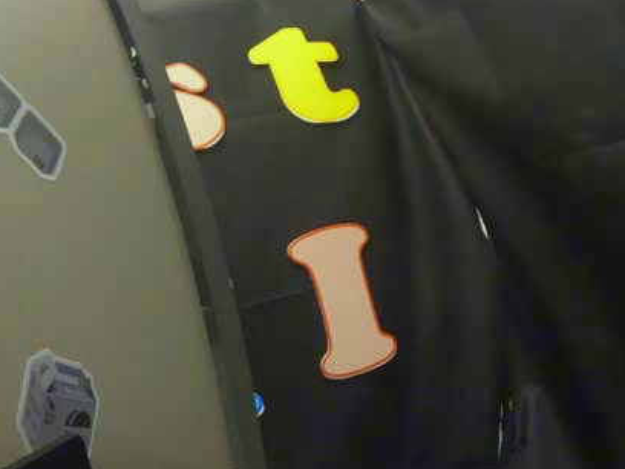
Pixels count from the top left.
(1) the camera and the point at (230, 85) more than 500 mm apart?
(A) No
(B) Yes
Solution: B
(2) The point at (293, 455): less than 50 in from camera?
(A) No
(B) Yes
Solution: B
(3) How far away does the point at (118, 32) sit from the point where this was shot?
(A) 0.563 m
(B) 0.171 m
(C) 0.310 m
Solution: C
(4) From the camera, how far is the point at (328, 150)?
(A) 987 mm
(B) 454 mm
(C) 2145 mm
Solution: A
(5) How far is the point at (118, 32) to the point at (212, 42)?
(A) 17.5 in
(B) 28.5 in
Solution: B
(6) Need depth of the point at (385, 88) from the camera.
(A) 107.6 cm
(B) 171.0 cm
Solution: A
